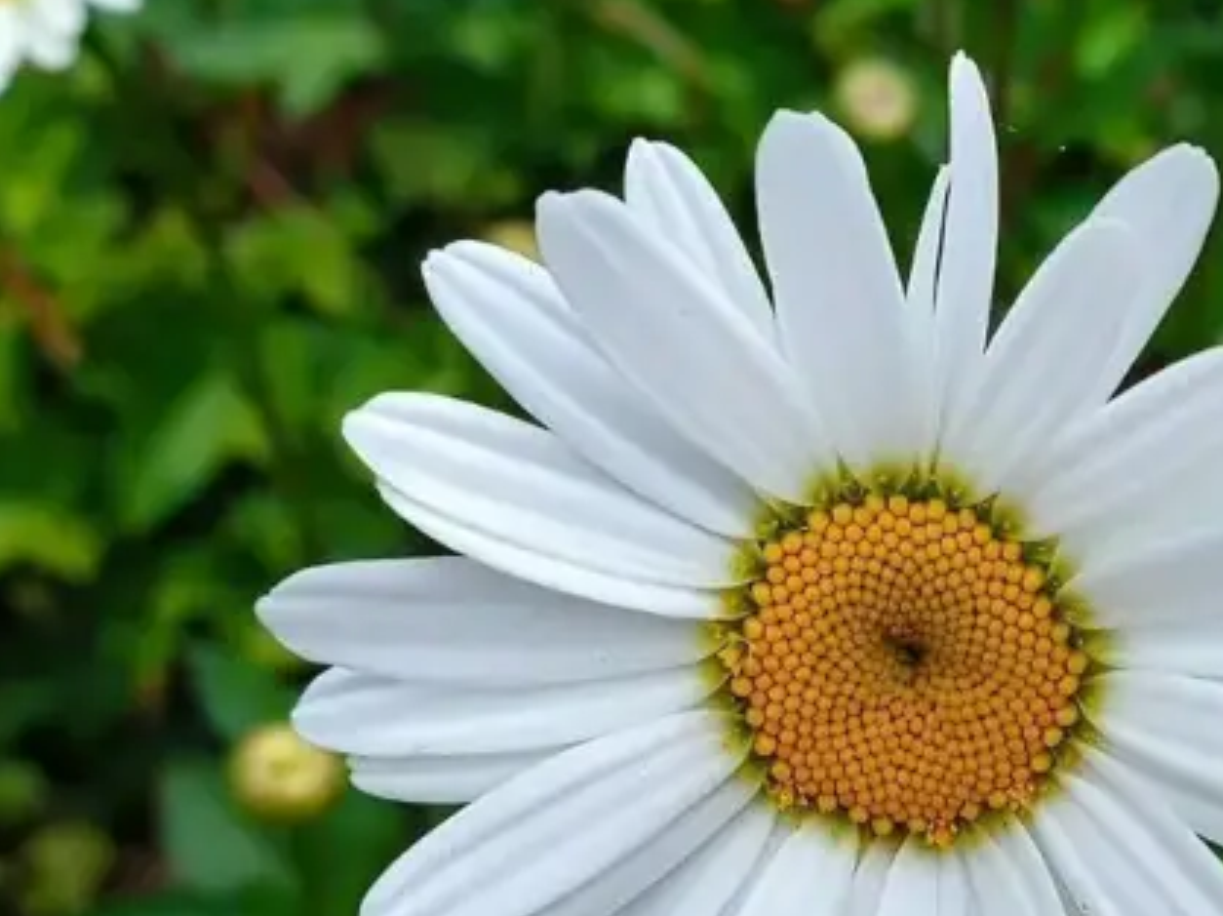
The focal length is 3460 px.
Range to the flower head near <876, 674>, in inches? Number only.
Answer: 8.9
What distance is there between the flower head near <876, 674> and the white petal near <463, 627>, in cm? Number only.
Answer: 2.7
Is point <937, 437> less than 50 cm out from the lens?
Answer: yes
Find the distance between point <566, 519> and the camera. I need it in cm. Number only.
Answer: 21.6
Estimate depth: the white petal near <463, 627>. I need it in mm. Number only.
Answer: 217
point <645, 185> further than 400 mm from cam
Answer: no
